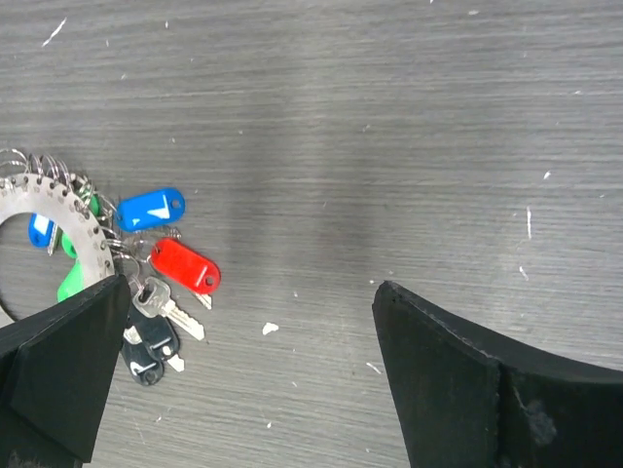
Does the left half of the photo contain less or more of the blue tag at [152, 210] than the right half?
=> more
From the camera's view, to which side is the red tag at [178, 262] displaced from the gripper, right or left?
=> left
